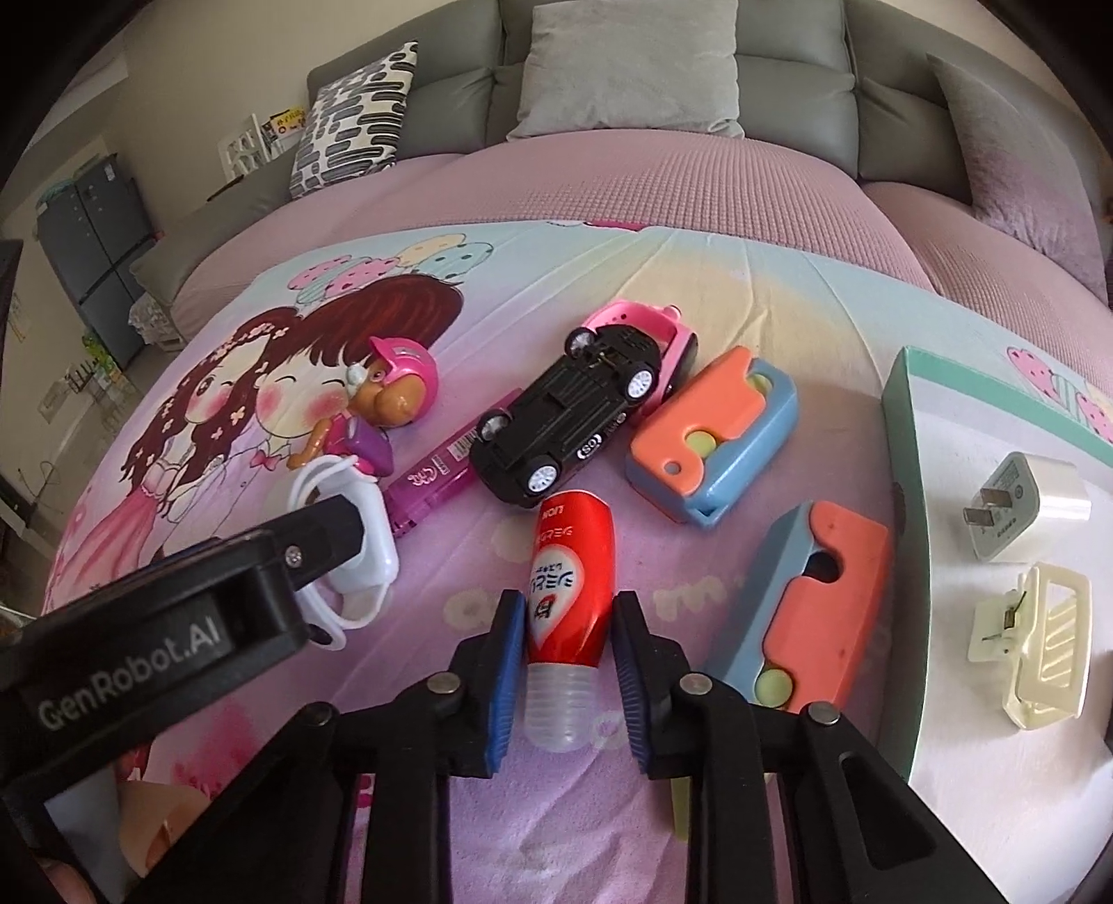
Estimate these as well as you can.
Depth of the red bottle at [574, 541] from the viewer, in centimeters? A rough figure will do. 12 cm
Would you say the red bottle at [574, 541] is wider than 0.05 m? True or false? False
